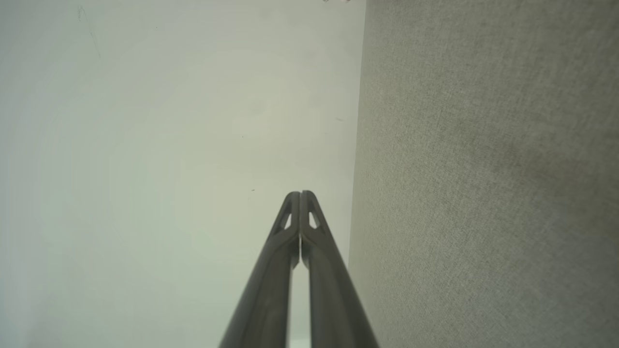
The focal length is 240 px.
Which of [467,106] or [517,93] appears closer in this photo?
[517,93]

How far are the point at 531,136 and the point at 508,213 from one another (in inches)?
1.77

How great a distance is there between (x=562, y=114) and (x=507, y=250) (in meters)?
0.08

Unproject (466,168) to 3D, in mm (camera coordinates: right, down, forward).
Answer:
(109, -17, 164)

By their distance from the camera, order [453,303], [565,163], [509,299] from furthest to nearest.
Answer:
[453,303] → [509,299] → [565,163]

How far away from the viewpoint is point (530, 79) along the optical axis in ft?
0.38

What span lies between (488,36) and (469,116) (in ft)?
0.16

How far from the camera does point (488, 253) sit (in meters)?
0.15

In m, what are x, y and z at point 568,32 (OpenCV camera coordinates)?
(0.114, -0.071, 0.097)

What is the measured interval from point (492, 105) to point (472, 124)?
18 millimetres

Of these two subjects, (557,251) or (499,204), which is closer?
(557,251)

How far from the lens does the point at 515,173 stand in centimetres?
12.9

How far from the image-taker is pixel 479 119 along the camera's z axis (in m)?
0.15

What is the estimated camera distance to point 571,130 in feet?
0.33

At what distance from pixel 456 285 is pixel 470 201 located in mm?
68

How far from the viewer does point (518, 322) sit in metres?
0.13

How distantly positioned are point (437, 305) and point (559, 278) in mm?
110

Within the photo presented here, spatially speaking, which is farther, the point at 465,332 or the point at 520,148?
the point at 465,332

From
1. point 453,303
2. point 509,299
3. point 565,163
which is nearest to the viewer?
point 565,163

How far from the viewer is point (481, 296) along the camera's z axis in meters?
0.16

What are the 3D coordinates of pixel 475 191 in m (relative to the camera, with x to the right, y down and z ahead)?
(0.111, -0.001, 0.158)

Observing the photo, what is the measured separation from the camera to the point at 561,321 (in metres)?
0.11

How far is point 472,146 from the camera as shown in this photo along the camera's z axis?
0.518 ft
